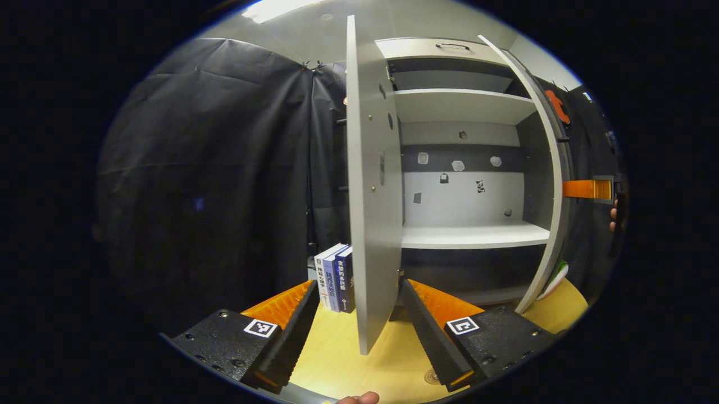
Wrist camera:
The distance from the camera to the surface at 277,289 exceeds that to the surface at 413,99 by 25.2 centimetres.
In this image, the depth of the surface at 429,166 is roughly 61.9 centimetres.
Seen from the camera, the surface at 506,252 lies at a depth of 51.4 centimetres.
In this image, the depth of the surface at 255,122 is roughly 53.8 centimetres.
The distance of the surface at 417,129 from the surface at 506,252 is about 66.6 centimetres.
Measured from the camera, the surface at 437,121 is 58.4 centimetres away.
